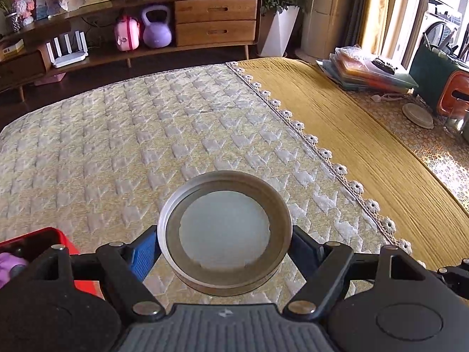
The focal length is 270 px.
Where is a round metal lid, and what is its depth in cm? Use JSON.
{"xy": [226, 281], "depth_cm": 12.3}
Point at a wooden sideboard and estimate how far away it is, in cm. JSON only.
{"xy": [224, 17], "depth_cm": 139.1}
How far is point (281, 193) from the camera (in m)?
0.314
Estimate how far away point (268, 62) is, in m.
0.572
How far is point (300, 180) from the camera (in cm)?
32.9
